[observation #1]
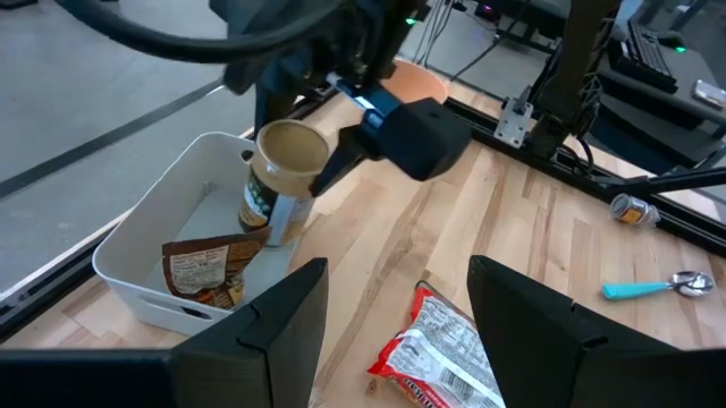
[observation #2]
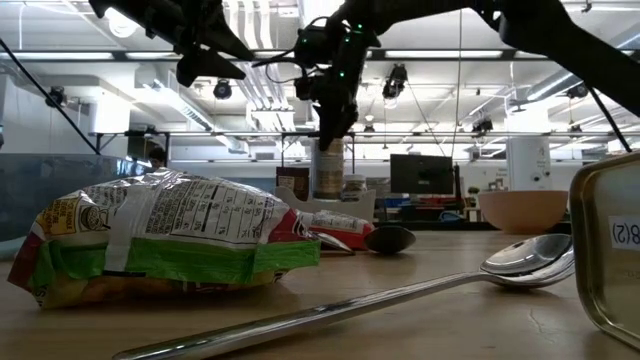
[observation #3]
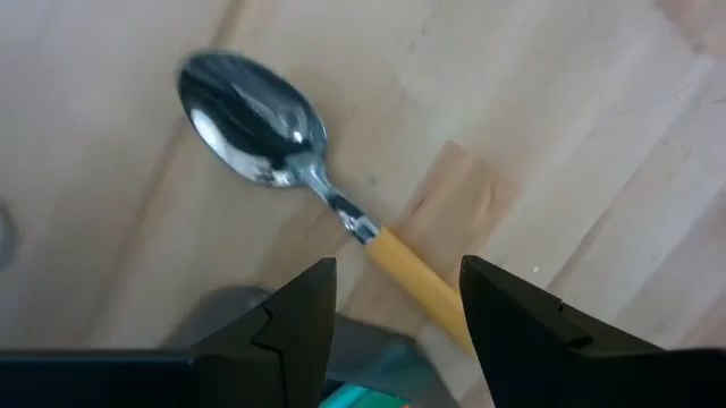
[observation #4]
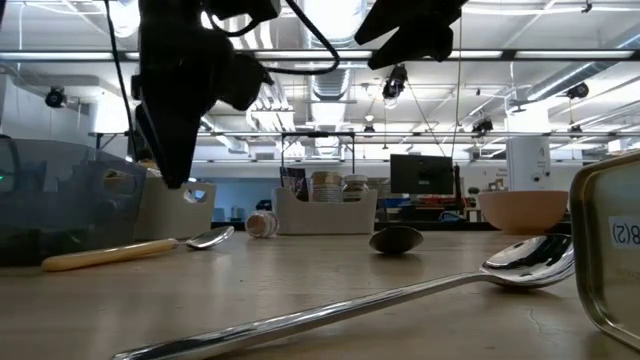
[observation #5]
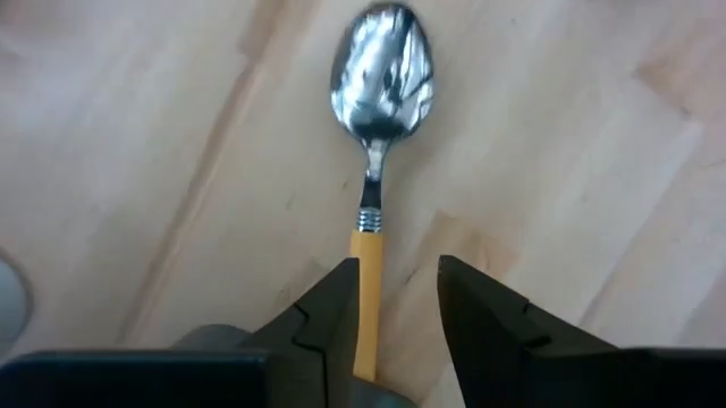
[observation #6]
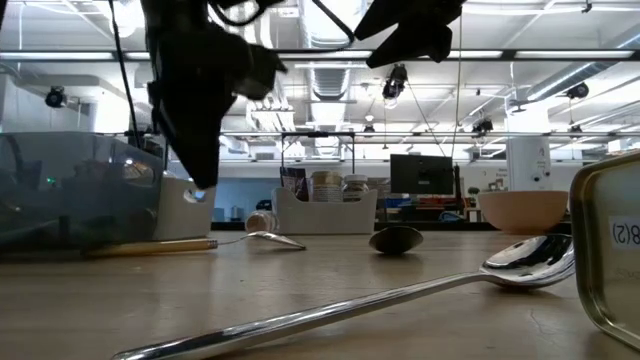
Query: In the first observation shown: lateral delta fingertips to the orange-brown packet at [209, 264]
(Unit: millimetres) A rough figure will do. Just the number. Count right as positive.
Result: -131
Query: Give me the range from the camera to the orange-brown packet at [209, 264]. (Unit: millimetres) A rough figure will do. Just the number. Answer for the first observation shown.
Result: 281
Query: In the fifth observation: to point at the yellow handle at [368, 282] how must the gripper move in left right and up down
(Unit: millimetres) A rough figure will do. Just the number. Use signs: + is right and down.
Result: (-9, +26)
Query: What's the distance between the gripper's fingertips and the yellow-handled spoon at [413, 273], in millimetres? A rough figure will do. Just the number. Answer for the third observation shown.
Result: 61
